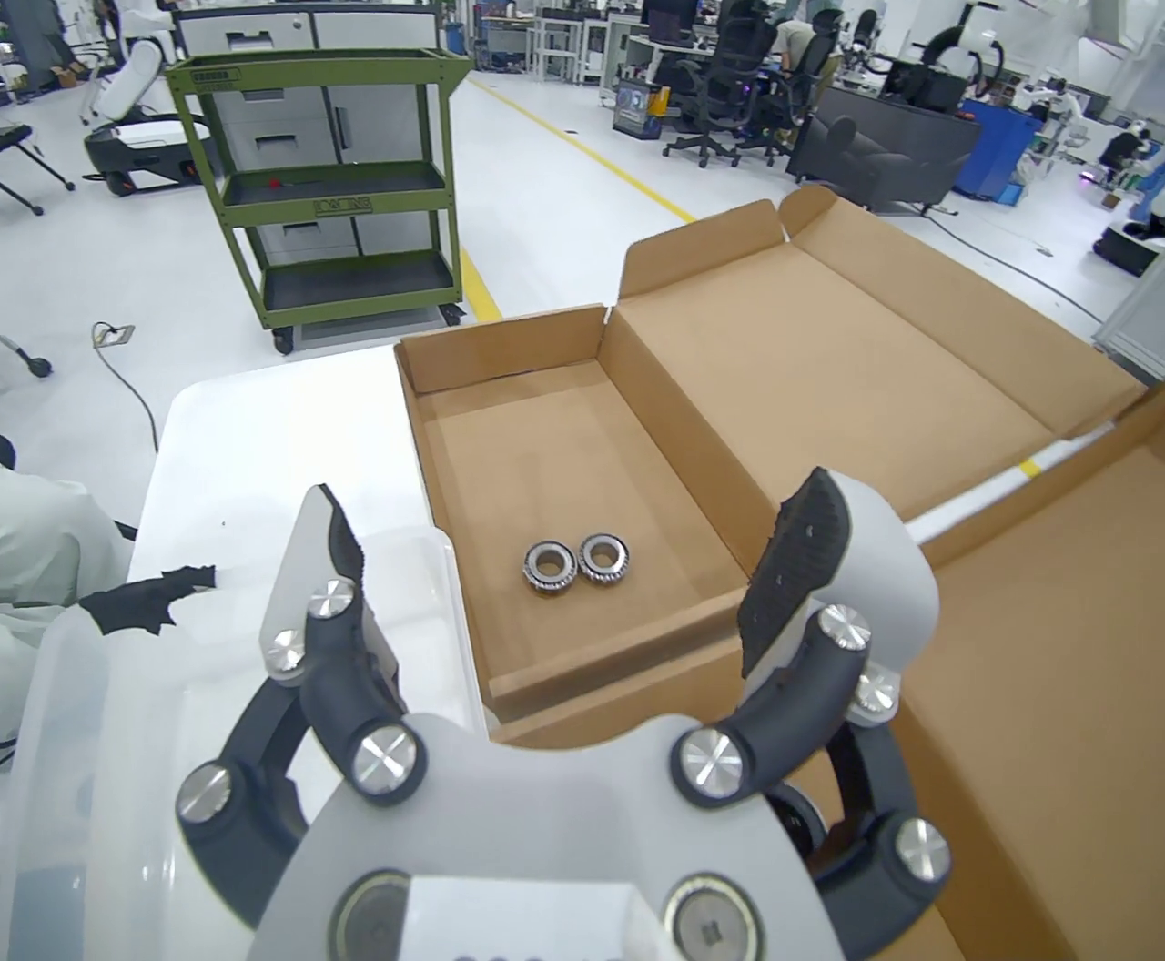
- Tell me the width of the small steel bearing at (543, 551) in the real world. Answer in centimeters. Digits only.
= 3.6
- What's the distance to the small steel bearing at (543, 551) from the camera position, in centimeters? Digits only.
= 31.1
